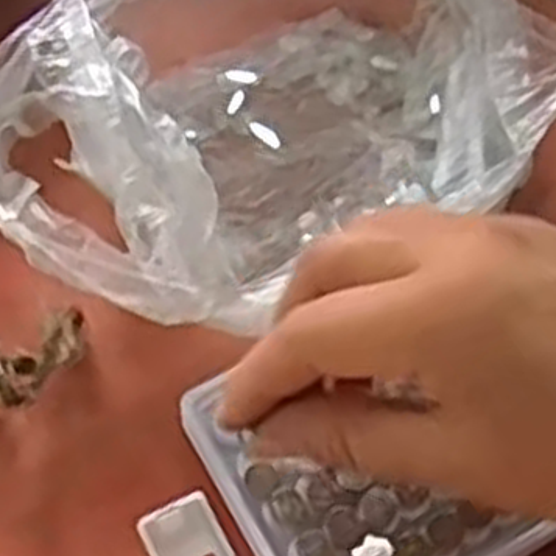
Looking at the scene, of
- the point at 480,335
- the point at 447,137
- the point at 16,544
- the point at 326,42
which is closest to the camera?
the point at 480,335

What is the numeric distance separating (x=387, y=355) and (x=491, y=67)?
0.158 meters

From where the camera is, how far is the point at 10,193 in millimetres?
398

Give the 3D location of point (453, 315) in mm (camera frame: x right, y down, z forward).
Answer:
(41, 9, 279)

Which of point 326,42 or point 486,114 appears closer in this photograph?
point 486,114

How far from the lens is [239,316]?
369 millimetres

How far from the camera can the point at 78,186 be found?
0.396m

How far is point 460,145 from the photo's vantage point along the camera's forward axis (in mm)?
416

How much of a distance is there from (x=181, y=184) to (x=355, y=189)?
0.260ft

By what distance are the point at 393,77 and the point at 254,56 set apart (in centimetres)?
5.4

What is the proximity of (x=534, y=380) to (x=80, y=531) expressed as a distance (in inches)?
6.47

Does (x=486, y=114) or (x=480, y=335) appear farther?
(x=486, y=114)

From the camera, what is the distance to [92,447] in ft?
1.285

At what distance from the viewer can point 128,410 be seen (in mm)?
397

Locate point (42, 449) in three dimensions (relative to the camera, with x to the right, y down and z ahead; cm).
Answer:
(-7.6, 5.5, 39.2)

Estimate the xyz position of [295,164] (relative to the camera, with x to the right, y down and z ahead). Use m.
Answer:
(0.006, -0.042, 0.437)

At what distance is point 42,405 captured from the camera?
0.397 meters

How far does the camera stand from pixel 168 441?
39.0 cm

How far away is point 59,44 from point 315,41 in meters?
0.114

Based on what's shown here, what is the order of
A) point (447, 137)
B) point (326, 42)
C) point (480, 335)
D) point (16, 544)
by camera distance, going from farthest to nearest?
point (326, 42) → point (447, 137) → point (16, 544) → point (480, 335)

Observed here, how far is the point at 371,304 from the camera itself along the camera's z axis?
0.290 meters

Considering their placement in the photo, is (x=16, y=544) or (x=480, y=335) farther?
(x=16, y=544)

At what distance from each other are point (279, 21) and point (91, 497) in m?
0.199
